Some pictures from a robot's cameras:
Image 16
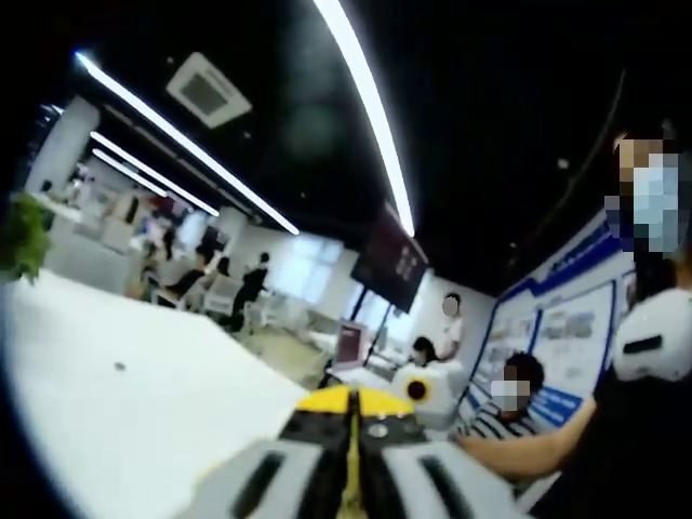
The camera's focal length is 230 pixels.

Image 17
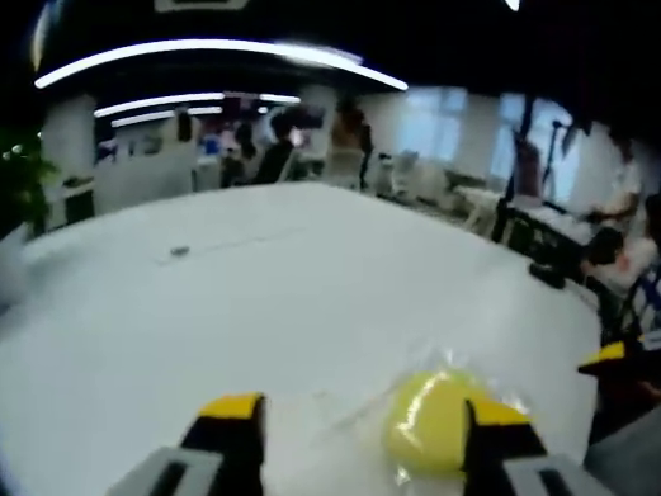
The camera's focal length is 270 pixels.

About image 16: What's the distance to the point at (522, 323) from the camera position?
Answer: Around 7.3 feet.
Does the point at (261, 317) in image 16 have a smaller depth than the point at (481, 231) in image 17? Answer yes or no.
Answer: No.
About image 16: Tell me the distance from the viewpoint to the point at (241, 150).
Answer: Around 9.8 feet.
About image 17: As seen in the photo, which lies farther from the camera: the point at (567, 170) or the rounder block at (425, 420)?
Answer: The point at (567, 170).
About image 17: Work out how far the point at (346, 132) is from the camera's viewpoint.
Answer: Around 9.2 feet.
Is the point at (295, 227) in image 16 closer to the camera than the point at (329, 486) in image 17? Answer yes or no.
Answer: No.
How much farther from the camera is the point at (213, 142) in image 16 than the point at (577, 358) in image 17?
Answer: 8.4 feet.
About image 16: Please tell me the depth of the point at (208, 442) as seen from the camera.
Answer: Around 1.0 feet.
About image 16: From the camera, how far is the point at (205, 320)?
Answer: Around 3.5 feet.
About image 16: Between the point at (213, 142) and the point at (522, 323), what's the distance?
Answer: Around 17.8 feet.
